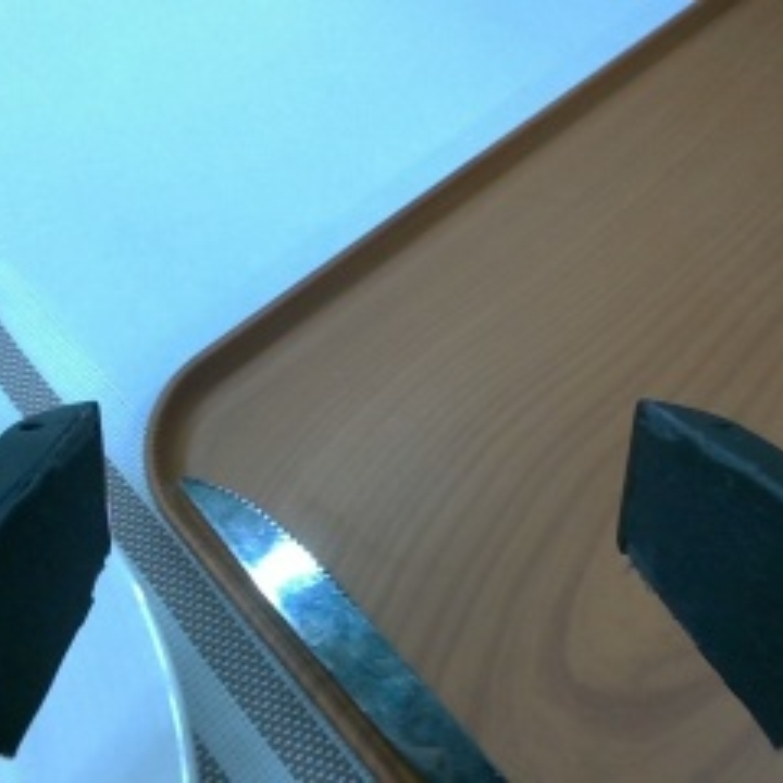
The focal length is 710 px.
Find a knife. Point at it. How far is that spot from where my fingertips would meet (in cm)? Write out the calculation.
Where the fingertips would meet: pixel (370, 439), depth ≈ 11.4 cm
Knife: pixel (337, 634), depth ≈ 16.6 cm
Ahead = object depth - fingertip depth = 16.6 - 11.4 = 5.2 cm
Right of the fingertips ≈ -0.3 cm
Down from the fingertips ≈ 5.0 cm
Total distance = √(ahead² + right² + down²) = √(5.2² + (-0.3)² + 5.0²) = 7.2 cm
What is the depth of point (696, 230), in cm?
22.4
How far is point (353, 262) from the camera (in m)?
0.215
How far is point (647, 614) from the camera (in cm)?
16.7
